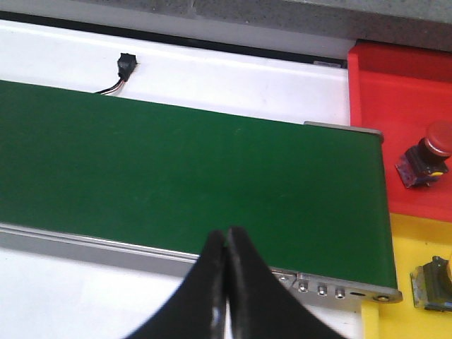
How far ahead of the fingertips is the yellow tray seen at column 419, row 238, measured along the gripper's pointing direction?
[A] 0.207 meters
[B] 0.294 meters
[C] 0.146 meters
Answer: A
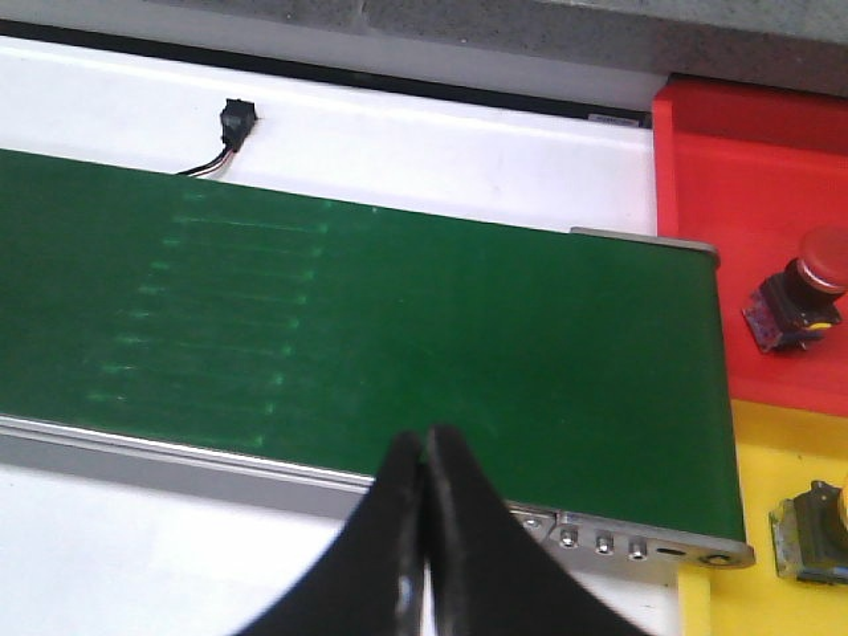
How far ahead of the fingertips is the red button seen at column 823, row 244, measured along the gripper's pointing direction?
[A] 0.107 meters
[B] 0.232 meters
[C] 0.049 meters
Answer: B
